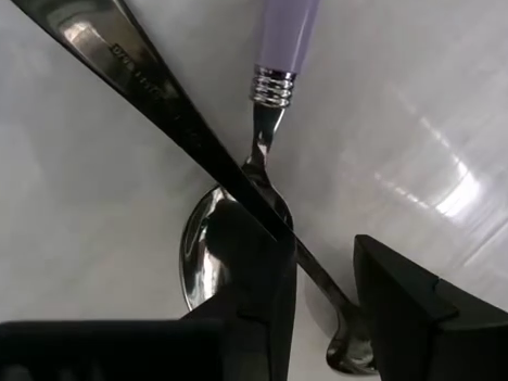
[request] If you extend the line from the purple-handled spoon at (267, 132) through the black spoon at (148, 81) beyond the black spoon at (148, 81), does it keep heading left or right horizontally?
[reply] Left.
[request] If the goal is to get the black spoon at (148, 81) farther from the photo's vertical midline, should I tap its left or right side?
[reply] Right.
